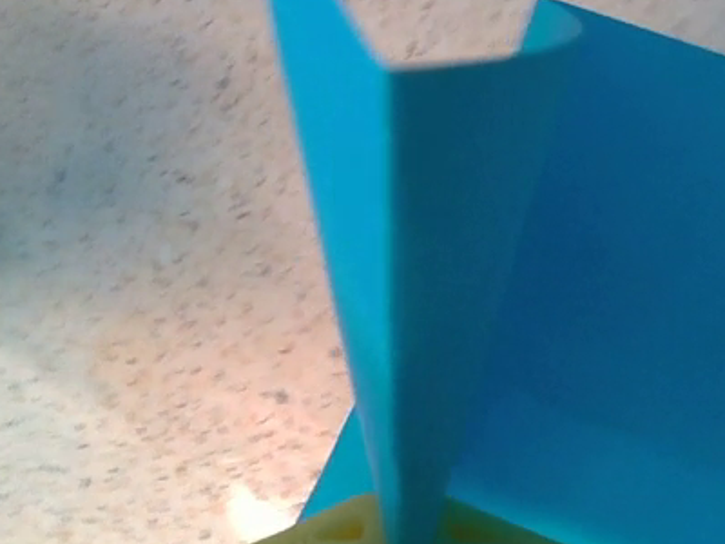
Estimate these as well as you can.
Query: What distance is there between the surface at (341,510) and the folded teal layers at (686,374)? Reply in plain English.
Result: The surface at (341,510) and the folded teal layers at (686,374) are 117 millimetres apart.
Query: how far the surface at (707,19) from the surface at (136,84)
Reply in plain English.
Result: The surface at (707,19) and the surface at (136,84) are 208 millimetres apart.
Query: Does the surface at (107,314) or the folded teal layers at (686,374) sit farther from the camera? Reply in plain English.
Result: From the camera's viewpoint, the farther of the surface at (107,314) and the folded teal layers at (686,374) is the surface at (107,314).
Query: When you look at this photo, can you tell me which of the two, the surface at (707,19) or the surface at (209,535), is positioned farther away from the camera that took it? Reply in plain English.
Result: Between the surface at (707,19) and the surface at (209,535), the object deeper in the scene is the surface at (209,535).
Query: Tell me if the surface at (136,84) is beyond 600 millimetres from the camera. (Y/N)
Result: N
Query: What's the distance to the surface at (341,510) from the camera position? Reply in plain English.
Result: From the lens, the surface at (341,510) is about 85 millimetres away.
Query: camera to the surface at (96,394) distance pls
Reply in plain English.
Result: Seen from the camera, the surface at (96,394) lies at a depth of 287 millimetres.
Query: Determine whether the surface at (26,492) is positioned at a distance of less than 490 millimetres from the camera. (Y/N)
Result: Y
